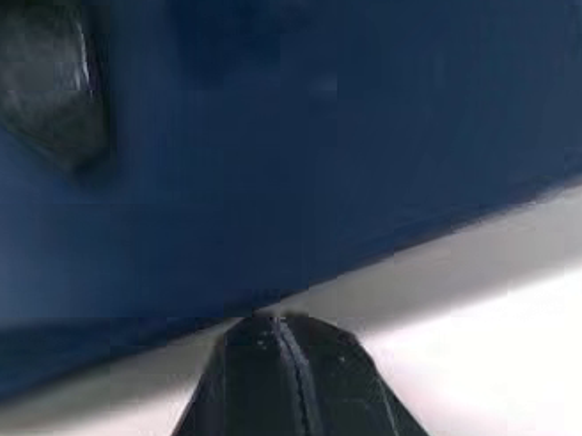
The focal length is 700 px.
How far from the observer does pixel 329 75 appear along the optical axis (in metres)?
0.10

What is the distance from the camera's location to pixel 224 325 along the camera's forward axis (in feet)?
0.33

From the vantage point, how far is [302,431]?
0.07 meters

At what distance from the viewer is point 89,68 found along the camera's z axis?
0.09 metres

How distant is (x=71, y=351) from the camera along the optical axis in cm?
9.4

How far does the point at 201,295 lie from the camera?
3.84 inches

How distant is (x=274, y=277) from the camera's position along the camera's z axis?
0.323 feet

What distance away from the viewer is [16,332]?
9.4 cm

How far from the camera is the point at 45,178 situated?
9.5 centimetres

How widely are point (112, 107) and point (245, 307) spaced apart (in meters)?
0.03

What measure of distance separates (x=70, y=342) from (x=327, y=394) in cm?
4.2

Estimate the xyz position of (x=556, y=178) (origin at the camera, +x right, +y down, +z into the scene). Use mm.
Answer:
(40, -6, 112)

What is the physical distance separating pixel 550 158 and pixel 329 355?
5.5cm

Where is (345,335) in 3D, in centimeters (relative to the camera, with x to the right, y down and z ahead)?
(0.7, 1.5, 8.6)

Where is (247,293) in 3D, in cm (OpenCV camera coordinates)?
(-0.6, 1.1, 9.8)
